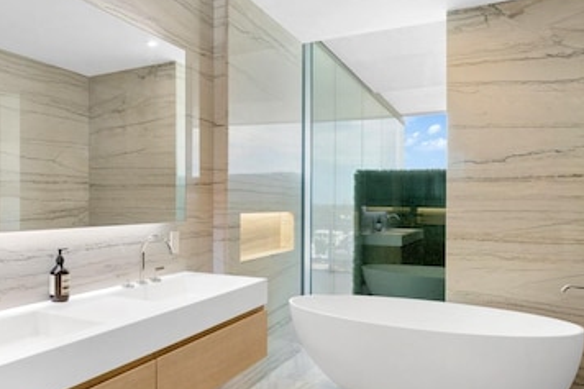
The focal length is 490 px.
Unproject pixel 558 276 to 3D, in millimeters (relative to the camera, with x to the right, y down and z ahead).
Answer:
(1674, 530, 3361)

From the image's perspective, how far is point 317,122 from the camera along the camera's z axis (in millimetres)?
4348

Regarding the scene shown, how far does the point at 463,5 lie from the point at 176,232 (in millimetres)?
2485

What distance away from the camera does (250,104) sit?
341cm

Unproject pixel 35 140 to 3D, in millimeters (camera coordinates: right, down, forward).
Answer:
(-1042, -219, 1865)

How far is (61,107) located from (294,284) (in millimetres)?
2571

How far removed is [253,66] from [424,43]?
1445mm

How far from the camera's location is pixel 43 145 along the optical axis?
1903 millimetres

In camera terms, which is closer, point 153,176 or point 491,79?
point 153,176

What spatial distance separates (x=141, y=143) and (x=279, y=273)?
1.76 meters

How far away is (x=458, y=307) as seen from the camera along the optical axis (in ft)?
11.3

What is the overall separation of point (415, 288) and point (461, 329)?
553 mm

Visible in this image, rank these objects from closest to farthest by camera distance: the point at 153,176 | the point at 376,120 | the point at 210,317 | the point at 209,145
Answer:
the point at 210,317 < the point at 153,176 < the point at 209,145 < the point at 376,120

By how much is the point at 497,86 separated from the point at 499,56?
0.65ft

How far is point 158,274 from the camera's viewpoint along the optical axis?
2609mm

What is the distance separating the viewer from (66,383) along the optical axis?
1348mm

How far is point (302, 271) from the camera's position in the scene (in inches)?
166

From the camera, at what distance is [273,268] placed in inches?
146

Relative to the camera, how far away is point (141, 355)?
1668 mm

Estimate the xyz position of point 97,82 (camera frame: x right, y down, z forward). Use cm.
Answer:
(-90, -51, 216)

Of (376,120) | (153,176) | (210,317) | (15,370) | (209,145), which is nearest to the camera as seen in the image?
(15,370)

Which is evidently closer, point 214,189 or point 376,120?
point 214,189

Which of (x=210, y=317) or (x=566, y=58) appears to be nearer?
(x=210, y=317)
